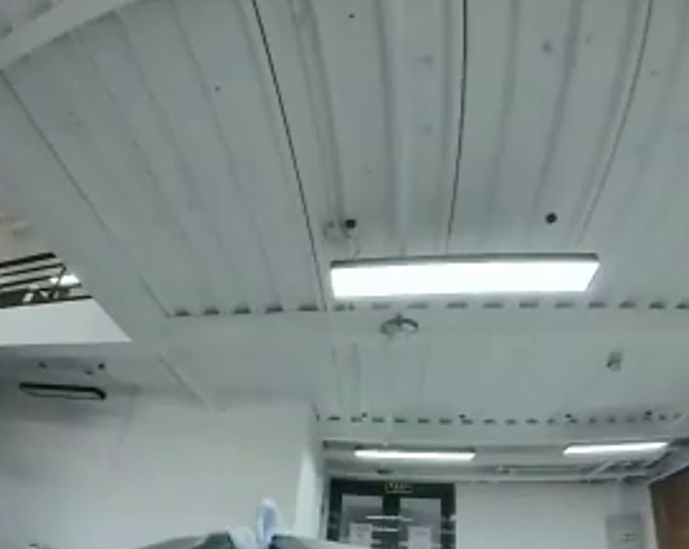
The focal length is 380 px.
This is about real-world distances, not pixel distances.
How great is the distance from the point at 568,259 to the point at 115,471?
3.985 m

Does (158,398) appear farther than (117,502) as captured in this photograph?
Yes

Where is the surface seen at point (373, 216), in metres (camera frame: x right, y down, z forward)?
(0.149, -0.295, 1.987)

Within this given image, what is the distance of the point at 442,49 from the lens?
4.565 ft

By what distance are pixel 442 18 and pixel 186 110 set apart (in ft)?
3.482

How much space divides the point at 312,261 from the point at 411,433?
2.623 meters

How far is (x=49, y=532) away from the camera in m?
2.448

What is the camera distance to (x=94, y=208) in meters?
1.889

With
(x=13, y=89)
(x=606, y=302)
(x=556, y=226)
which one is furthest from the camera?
(x=606, y=302)

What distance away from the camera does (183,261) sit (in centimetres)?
222.9

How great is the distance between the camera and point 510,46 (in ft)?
4.471

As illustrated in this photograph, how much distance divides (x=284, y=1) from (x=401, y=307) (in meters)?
1.809

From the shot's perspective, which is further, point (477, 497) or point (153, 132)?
point (477, 497)

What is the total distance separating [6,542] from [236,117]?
4.561 meters

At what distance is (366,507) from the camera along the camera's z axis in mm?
4779

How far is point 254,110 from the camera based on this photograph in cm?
156.4

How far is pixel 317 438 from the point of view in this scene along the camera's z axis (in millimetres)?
3963

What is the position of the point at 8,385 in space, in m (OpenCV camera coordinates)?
(-4.363, 1.303, 3.626)

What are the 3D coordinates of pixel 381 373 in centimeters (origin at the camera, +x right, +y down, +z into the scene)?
(32.6, 82.2, 318.6)

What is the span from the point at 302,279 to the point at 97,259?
4.104ft

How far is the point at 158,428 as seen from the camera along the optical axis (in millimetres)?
3279

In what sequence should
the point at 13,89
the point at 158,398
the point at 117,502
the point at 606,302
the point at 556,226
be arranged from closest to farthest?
the point at 13,89 < the point at 556,226 < the point at 606,302 < the point at 117,502 < the point at 158,398
